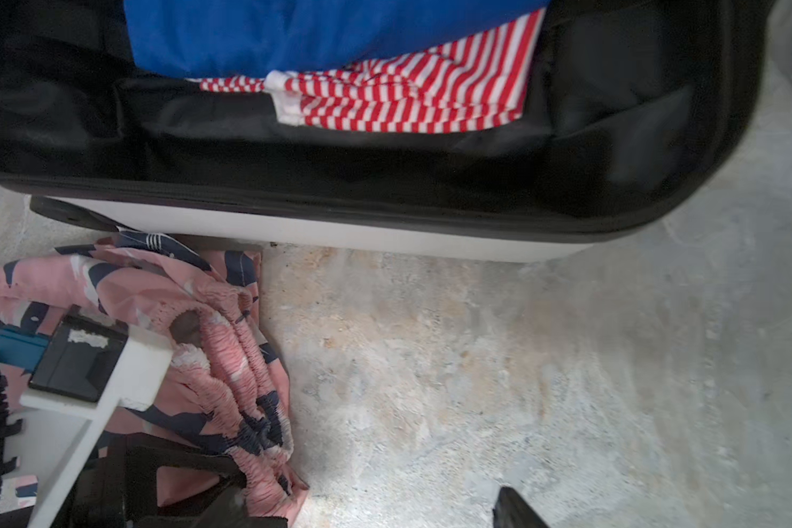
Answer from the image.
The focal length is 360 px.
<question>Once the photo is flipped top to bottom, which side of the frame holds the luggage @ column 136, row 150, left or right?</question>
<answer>left</answer>
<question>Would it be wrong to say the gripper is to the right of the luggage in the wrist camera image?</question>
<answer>no</answer>
